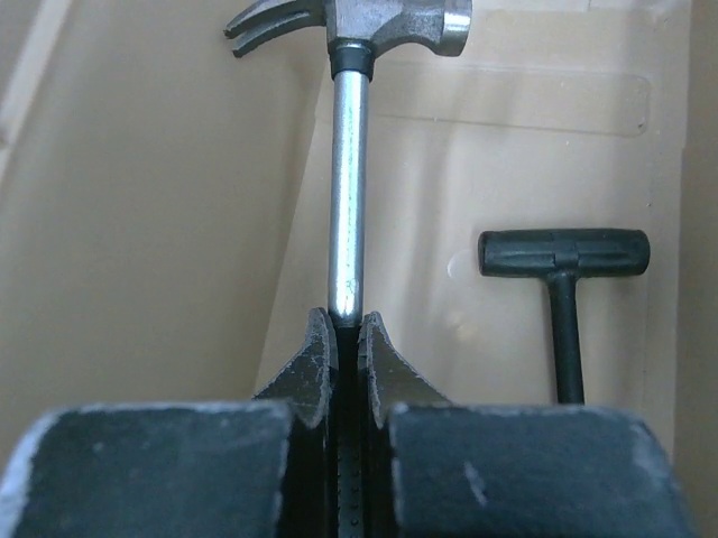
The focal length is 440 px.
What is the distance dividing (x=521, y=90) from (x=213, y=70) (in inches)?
6.94

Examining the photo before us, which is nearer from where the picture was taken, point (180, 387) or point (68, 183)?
point (68, 183)

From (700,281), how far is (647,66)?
13.2 cm

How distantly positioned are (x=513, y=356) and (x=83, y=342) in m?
0.177

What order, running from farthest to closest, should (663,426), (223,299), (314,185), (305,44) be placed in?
(314,185) > (305,44) > (663,426) > (223,299)

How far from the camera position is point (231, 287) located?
17.7 centimetres

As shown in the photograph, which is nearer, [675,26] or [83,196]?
[83,196]

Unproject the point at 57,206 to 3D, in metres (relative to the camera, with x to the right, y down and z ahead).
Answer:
(-0.067, -0.014, 0.097)

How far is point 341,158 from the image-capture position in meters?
0.128

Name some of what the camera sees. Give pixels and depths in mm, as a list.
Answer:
- black mallet [564,269]: 203 mm

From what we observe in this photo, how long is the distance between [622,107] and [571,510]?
26.7 centimetres

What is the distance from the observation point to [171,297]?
0.139m

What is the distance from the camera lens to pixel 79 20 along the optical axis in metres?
0.097

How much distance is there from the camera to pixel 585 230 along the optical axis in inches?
8.10

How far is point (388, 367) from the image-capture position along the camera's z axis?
0.097 m

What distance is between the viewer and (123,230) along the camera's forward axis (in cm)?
11.6

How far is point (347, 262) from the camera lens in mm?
128

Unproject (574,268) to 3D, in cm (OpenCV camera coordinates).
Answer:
(10.1, -0.1, 20.2)
